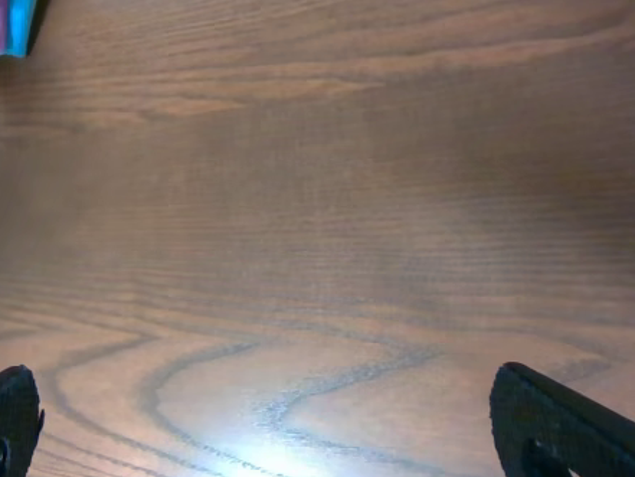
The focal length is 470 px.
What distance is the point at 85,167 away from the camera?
15.43 inches

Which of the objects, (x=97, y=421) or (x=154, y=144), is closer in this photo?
(x=97, y=421)

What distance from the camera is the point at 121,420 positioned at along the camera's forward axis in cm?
32.4

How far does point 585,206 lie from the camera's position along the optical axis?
0.281 meters

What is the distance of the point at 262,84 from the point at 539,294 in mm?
240

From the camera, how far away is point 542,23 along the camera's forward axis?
31.4 centimetres

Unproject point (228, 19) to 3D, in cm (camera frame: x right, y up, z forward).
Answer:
(-7.6, 18.6, 38.7)

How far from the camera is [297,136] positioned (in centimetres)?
34.2

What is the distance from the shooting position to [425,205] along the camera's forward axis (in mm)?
305

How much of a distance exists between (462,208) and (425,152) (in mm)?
45

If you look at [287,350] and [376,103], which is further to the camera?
[376,103]

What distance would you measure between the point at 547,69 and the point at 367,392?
0.227m

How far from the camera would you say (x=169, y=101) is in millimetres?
384

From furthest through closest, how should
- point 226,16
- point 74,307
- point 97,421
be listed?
point 226,16
point 74,307
point 97,421

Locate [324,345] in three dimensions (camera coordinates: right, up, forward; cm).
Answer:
(0.4, -6.7, 30.0)

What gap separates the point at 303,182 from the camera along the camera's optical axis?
13.07 inches

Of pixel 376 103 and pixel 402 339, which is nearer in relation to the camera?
pixel 402 339

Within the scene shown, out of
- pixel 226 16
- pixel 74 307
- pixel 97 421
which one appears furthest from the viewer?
pixel 226 16

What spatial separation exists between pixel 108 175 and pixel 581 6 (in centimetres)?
36.1

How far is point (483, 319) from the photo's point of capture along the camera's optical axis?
0.280 m

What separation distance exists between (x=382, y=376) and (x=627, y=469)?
22.5cm

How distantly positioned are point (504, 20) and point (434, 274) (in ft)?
0.575

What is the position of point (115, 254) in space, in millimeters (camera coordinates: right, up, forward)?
(-163, -13, 360)
